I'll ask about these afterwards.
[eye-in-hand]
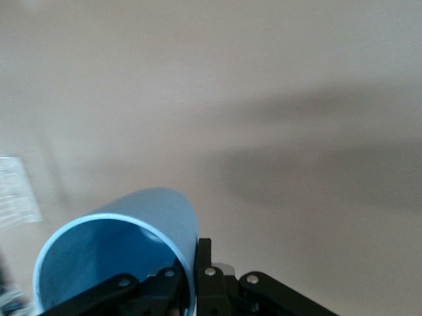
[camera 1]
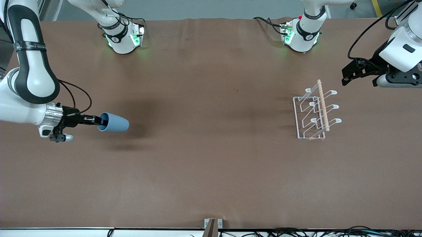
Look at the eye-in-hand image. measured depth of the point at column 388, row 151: 25.3 cm.
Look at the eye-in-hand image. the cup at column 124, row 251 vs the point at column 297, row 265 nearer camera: The cup at column 124, row 251.
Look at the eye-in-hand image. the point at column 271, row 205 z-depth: 34.5 cm.
